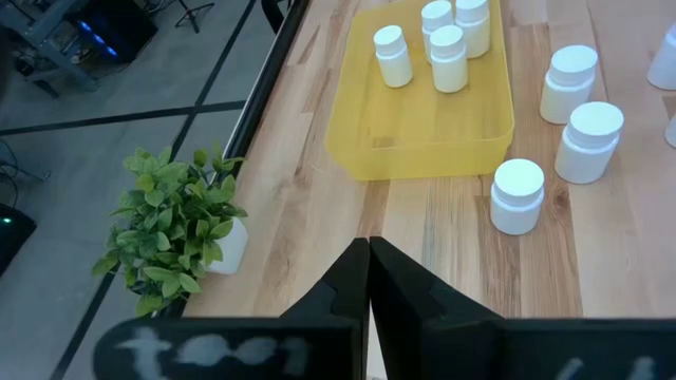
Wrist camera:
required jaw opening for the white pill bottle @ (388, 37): 4cm
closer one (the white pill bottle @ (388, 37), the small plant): The small plant
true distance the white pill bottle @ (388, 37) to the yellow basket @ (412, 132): 12cm
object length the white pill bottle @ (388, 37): 7cm
